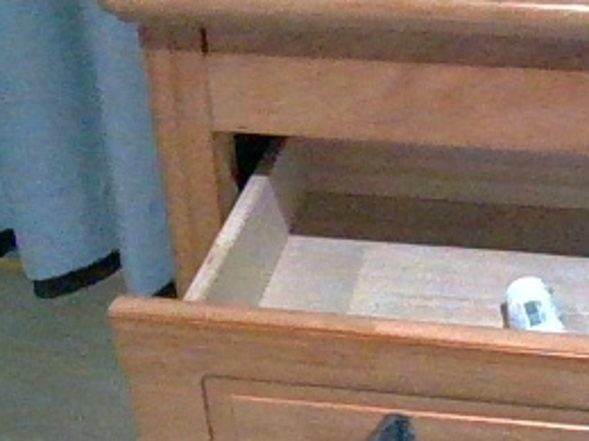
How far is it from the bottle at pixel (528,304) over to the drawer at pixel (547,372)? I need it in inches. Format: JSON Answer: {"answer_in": 5.9}
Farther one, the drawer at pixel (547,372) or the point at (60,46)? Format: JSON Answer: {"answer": "point at (60,46)"}
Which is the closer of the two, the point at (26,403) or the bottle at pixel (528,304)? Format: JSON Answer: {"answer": "bottle at pixel (528,304)"}
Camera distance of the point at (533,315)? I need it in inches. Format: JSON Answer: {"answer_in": 19.5}
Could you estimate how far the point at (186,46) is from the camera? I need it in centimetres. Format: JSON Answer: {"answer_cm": 50.5}
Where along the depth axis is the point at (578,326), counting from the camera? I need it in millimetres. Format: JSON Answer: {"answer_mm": 527}
